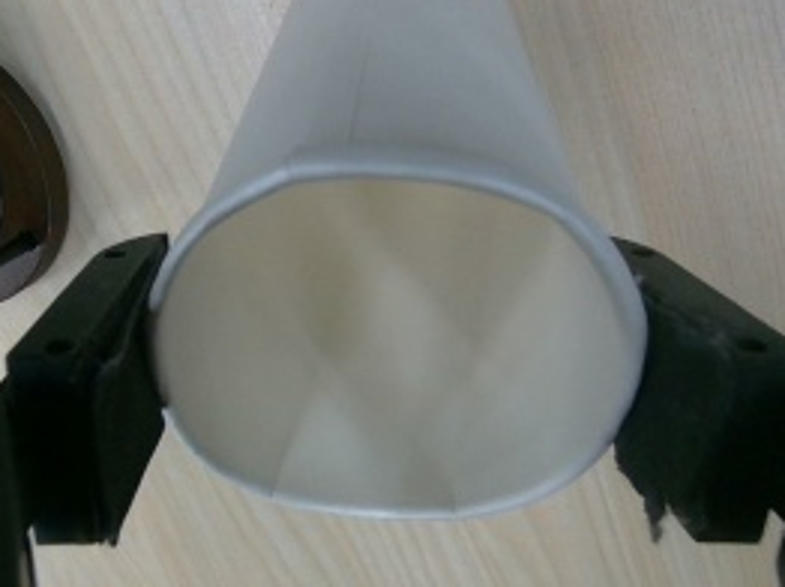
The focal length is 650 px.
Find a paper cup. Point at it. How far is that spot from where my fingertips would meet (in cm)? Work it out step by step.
Where the fingertips would meet: pixel (373, 271), depth ≈ 11.4 cm
Paper cup: pixel (399, 336), depth ≈ 11.2 cm
Ahead = object depth − fingertip depth = 11.2 − 11.4 = -0.2 cm
Right of the fingertips ≈ 0.5 cm
Down from the fingertips ≈ 1.1 cm
Straight-line distance = √(ahead² + right² + down²) = √((-0.2)² + 0.5² + 1.1²) = 1.2 cm
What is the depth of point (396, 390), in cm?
10.3
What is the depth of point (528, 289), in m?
0.098
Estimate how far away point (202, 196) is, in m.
0.229
